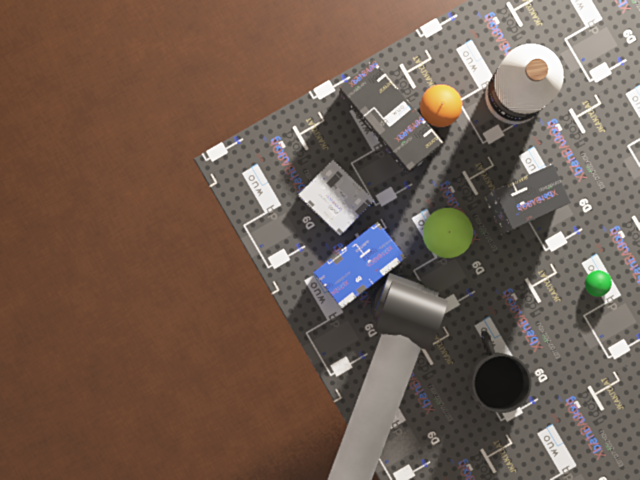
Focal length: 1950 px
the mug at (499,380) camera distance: 2.90 meters
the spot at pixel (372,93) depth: 2.83 meters
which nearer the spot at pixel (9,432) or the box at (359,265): the box at (359,265)
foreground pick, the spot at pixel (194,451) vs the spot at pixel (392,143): the spot at pixel (392,143)
